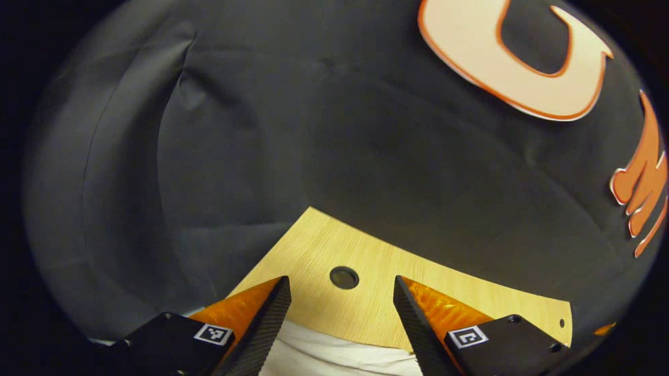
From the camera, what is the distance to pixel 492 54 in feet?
0.549

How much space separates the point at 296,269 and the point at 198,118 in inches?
13.89

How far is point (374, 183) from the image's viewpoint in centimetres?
37.1

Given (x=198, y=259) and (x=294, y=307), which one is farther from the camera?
(x=198, y=259)

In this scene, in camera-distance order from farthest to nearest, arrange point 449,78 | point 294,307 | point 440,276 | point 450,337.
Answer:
point 440,276 → point 294,307 → point 449,78 → point 450,337

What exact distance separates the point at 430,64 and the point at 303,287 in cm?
44.2

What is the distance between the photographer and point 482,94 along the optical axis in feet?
0.698

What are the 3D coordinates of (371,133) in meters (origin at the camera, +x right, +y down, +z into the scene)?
(0.055, -0.096, 0.318)

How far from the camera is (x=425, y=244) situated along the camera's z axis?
0.425m

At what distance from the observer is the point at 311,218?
47.4cm

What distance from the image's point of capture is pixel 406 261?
446 mm

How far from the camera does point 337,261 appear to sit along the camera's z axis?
410mm

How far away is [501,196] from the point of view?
28.2 cm

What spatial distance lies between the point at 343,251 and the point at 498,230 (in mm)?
323

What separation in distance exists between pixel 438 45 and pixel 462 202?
0.945ft

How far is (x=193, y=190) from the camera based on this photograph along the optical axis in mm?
374

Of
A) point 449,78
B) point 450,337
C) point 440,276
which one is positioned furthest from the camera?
point 440,276

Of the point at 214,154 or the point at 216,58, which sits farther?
the point at 214,154

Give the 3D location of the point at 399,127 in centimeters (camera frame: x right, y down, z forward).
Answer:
(9.5, -10.2, 29.8)

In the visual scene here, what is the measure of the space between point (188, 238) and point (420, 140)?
539 mm

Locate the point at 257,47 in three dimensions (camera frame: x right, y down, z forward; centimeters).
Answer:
(-11.5, -23.4, 24.0)

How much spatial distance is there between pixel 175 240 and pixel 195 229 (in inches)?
2.73
